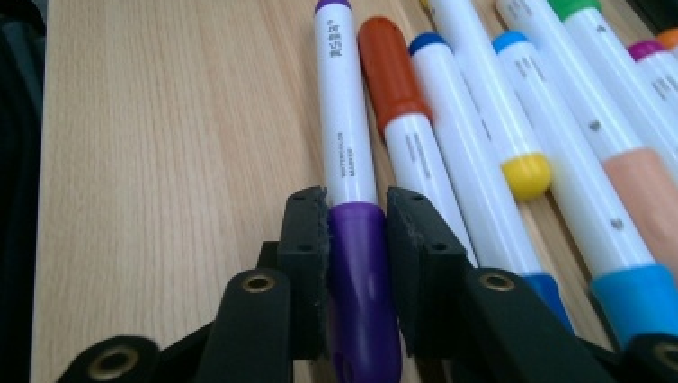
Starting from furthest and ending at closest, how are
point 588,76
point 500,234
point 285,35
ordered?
point 285,35
point 588,76
point 500,234

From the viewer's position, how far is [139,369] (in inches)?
2.03

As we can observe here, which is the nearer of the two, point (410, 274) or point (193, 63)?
point (410, 274)

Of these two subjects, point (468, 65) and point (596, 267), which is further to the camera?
point (468, 65)

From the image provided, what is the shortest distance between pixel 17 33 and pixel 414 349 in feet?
0.901

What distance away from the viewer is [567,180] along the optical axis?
11.4 cm

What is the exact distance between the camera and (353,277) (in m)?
0.081

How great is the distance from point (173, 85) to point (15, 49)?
0.461ft

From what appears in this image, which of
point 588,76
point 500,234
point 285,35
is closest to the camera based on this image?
point 500,234

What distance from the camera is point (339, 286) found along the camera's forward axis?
0.082 metres

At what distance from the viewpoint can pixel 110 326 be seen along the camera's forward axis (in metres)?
0.099

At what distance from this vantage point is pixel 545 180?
11.5 cm

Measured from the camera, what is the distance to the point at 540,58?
13.5 centimetres

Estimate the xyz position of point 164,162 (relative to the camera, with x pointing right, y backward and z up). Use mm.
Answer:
(-55, -122, 9)

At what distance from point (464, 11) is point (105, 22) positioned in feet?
0.451

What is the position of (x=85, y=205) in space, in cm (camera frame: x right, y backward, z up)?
(-7.6, -11.3, -0.4)

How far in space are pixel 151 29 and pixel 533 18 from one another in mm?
144

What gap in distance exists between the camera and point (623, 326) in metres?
0.099

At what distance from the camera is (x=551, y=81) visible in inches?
5.13

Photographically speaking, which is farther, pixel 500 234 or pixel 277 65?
pixel 277 65

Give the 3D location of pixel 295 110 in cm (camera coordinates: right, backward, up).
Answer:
(-1.5, -13.5, 2.8)

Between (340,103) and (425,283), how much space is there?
0.177ft

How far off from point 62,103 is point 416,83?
4.74 inches
